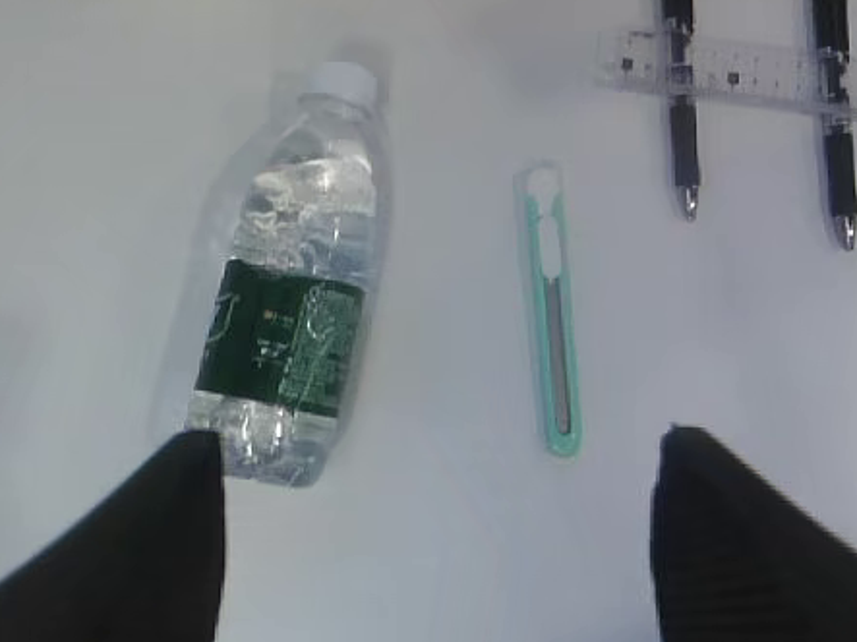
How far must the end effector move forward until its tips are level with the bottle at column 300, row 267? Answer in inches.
approx. 9.8 inches
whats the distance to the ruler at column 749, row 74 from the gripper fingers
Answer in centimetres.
approx. 37.7 centimetres
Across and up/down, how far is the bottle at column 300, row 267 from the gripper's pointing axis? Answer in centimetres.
5.2 centimetres left, 7.1 centimetres down
